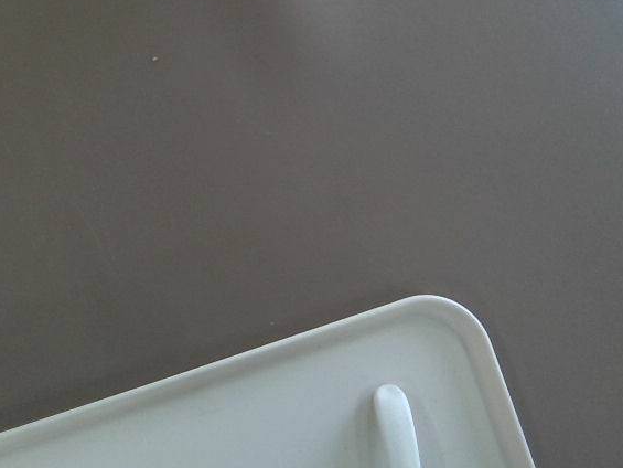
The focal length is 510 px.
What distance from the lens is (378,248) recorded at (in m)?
0.279

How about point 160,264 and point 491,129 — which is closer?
point 160,264

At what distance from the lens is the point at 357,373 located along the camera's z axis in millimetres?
264

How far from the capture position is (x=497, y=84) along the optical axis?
30.4cm

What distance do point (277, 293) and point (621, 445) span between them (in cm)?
20.0

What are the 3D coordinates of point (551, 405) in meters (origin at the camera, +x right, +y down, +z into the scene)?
(0.127, 0.091, 0.276)

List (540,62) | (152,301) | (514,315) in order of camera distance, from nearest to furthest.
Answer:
1. (152,301)
2. (514,315)
3. (540,62)

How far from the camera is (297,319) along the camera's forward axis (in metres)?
0.268

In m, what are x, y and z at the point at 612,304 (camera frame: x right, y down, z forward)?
(0.167, 0.039, 0.289)

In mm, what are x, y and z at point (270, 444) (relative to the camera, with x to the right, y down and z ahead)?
(-20, 104, 253)

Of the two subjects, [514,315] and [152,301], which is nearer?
[152,301]

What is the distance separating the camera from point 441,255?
0.283 meters

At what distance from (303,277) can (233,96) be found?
0.354 feet

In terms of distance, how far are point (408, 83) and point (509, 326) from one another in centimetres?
14.7

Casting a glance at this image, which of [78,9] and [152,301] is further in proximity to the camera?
[78,9]

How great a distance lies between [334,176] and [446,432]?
145 mm

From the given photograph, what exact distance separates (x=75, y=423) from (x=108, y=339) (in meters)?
0.042

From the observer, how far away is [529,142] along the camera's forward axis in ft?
0.983

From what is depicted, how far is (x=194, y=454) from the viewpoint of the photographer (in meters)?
0.249

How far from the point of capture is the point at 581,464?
0.272 metres

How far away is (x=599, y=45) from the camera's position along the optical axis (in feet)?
1.034

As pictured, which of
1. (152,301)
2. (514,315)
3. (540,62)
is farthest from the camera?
(540,62)

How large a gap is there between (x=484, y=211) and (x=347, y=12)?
0.458 ft
